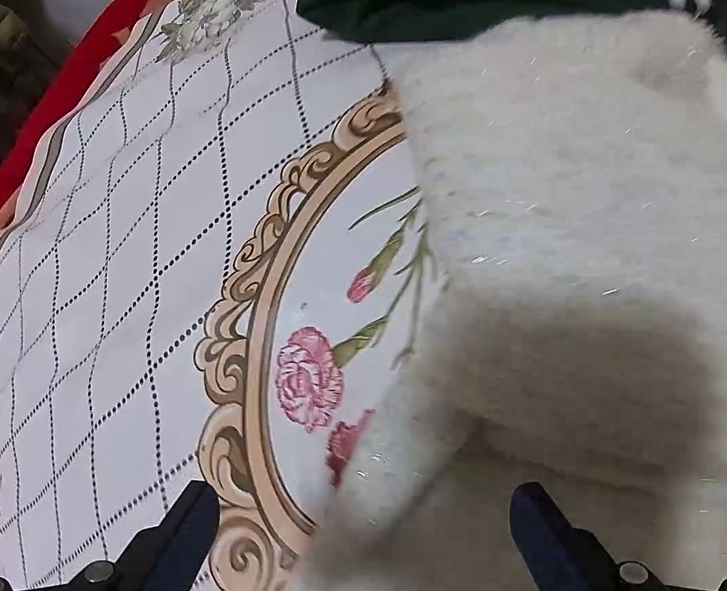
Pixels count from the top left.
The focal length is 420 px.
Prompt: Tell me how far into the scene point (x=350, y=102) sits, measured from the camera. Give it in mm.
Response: Point (x=350, y=102) sits about 194 mm away.

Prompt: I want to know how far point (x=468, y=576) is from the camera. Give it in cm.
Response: Close to 10.9 cm.

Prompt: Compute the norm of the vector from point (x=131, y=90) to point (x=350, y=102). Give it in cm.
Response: Estimated: 20.0 cm.

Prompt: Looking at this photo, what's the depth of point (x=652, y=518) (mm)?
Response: Maybe 105 mm.

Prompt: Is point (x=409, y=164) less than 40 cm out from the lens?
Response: Yes.

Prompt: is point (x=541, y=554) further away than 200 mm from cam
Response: No.

